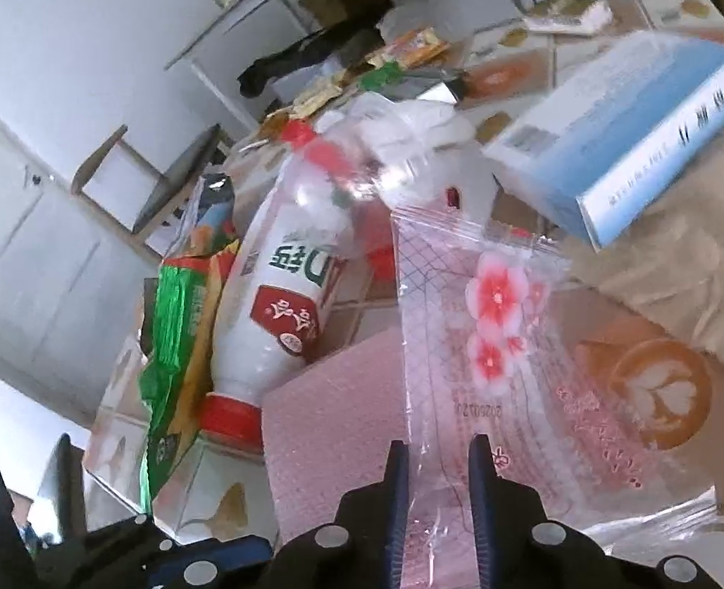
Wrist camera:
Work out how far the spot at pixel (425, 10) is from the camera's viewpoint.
118.1 cm
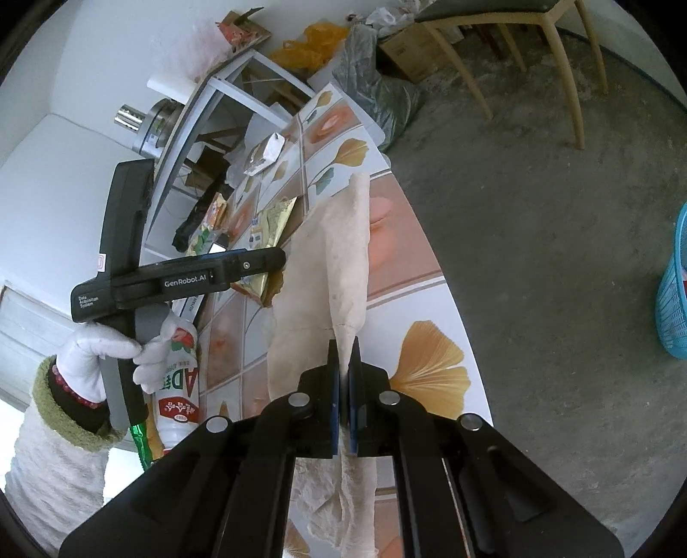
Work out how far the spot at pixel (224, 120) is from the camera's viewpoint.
162.1 cm
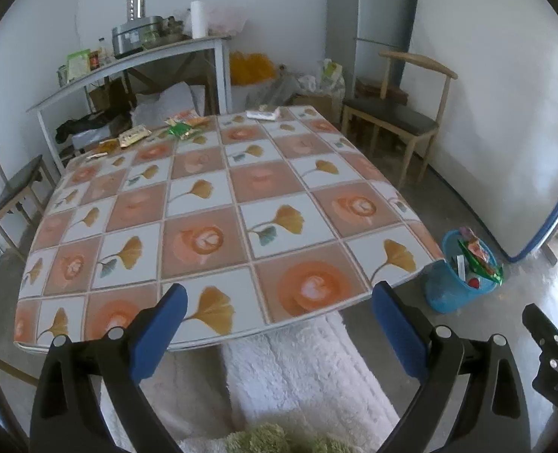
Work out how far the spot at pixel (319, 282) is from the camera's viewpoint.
21.4 cm
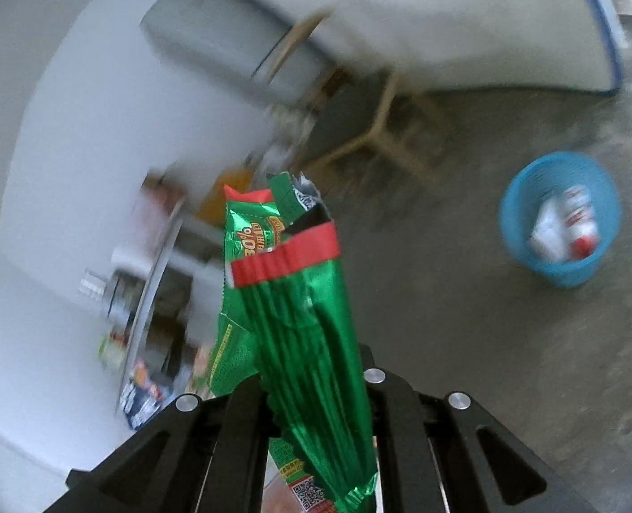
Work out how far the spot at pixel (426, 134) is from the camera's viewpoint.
106.6 cm
